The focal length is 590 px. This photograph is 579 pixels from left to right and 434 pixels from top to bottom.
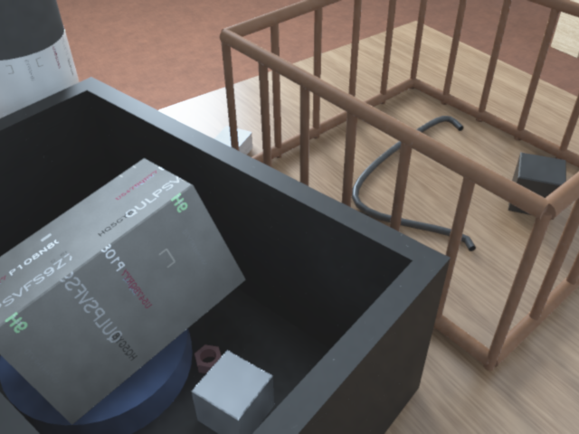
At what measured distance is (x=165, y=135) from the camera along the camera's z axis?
15.43 inches

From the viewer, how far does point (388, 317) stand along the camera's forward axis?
271 mm

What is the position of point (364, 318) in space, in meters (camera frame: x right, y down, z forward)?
(0.034, 0.047, 0.271)

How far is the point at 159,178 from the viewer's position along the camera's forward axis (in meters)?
0.342

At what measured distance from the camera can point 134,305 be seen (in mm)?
325

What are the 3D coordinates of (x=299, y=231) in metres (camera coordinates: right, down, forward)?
(0.006, 0.008, 0.349)

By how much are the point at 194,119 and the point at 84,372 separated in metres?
0.354

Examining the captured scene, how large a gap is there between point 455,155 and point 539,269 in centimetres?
18.0

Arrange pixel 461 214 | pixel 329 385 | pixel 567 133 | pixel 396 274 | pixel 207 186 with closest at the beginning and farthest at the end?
pixel 329 385 → pixel 396 274 → pixel 461 214 → pixel 207 186 → pixel 567 133

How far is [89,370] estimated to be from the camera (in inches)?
12.61

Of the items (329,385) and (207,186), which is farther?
(207,186)

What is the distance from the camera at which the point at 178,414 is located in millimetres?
365

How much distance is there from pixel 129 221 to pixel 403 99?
413 millimetres

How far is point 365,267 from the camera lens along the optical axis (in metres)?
0.327

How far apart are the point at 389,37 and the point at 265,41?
7.685ft

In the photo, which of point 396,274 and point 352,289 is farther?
point 352,289

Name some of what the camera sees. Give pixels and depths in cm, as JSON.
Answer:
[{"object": "box", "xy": [103, 287], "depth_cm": 31.0}, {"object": "nut", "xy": [205, 353], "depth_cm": 39.3}, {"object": "cube", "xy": [233, 396], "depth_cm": 33.6}]

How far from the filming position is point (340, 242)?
32.9 cm
